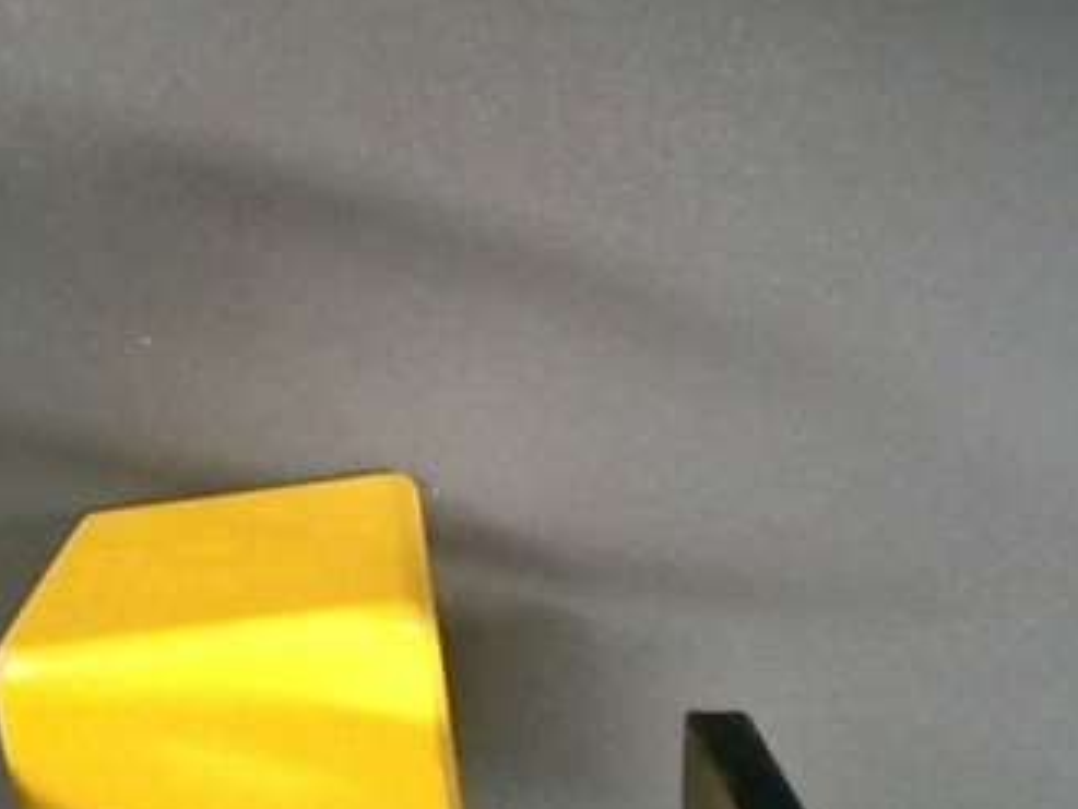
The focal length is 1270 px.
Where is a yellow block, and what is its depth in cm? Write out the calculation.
Location: (217, 689)
Endpoints: (18, 788), (447, 730)
Size in the image = sqrt((447 - 18)^2 + (788 - 730)^2) = 433 px
Real size: about 4.7 cm
Depth = focal length * real size / size in the image = 1270 * 4.7 / 433 = 13.8 cm
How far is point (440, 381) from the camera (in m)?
0.18
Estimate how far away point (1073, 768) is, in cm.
19.8
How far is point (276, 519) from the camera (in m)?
0.17
